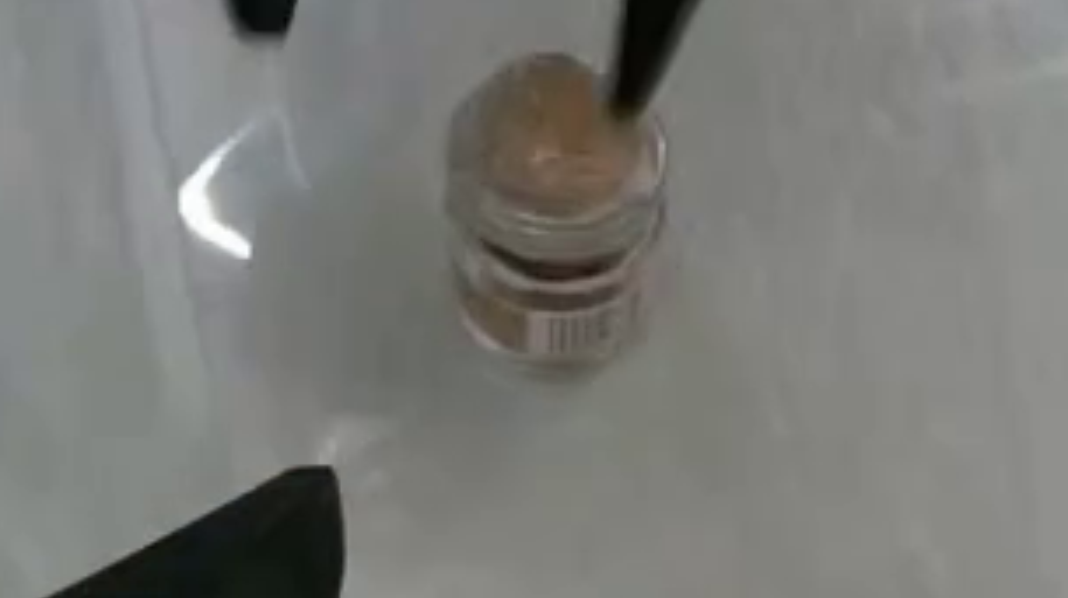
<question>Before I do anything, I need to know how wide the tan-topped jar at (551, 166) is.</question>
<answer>3.6 centimetres.</answer>
